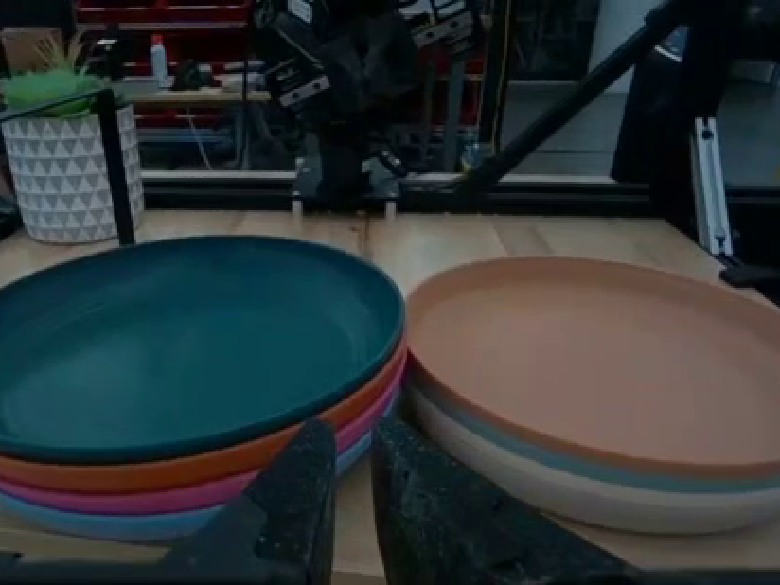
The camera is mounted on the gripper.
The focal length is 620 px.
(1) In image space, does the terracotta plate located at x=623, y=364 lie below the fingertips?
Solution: No.
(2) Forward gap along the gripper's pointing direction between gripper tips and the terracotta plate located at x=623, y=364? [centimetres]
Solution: 19.5 centimetres or so.
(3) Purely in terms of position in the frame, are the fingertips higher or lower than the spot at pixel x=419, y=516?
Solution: In the frame, the fingertips appear higher than the spot at pixel x=419, y=516.
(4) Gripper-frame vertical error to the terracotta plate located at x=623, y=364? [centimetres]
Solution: It's 6.1 centimetres down in the gripper's frame.
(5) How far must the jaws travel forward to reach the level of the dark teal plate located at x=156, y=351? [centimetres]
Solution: Close to 19.7 centimetres.
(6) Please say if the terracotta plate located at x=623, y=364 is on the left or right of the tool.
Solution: Right.
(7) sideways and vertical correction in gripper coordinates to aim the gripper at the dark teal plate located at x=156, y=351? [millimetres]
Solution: It's 87 millimetres to the left and 55 millimetres down.
